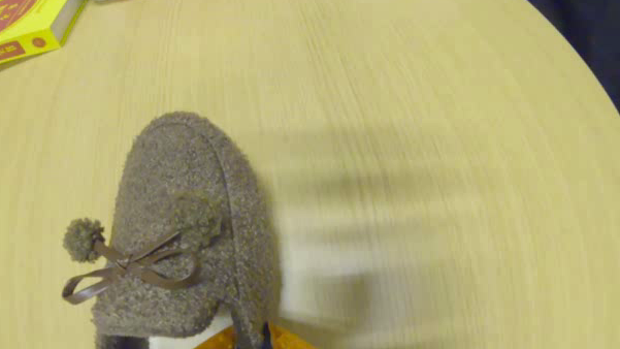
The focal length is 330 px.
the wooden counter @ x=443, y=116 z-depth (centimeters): 24
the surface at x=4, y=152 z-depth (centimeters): 23
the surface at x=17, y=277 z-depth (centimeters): 18
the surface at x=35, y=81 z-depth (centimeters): 27
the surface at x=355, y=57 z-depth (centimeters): 27
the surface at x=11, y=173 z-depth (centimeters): 22
